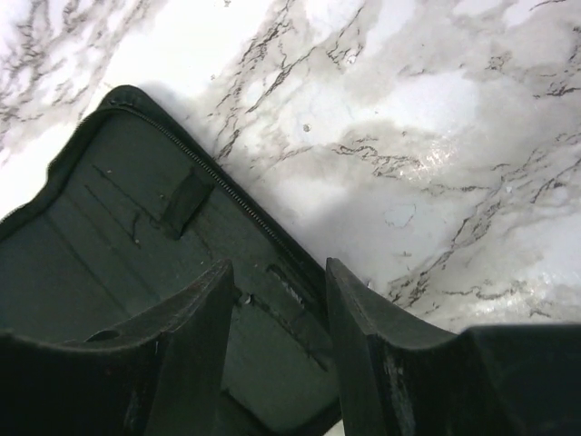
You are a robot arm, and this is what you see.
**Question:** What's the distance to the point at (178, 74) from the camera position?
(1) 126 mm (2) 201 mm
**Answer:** 2

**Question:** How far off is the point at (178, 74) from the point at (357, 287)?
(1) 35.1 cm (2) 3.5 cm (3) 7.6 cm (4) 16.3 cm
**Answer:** 4

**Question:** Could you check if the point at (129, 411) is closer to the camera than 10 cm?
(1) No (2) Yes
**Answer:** 2

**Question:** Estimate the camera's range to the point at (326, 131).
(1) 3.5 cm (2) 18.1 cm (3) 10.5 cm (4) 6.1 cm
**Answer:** 2

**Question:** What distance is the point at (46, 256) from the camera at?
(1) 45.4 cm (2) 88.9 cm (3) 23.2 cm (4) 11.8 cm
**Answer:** 3

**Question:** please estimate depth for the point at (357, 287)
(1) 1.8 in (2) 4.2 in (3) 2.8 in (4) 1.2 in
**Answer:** 2

